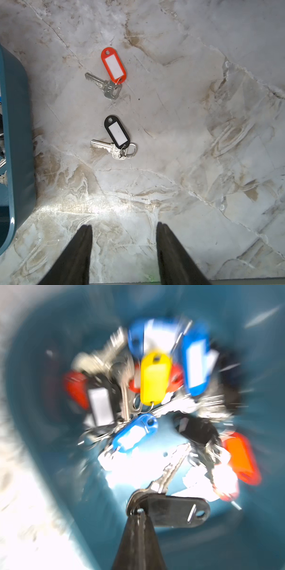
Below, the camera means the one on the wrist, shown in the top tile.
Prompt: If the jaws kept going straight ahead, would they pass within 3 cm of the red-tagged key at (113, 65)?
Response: no

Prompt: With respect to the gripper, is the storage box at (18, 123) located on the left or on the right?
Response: left

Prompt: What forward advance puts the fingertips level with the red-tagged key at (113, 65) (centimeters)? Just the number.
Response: 18

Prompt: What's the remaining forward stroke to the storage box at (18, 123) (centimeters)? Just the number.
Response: 11

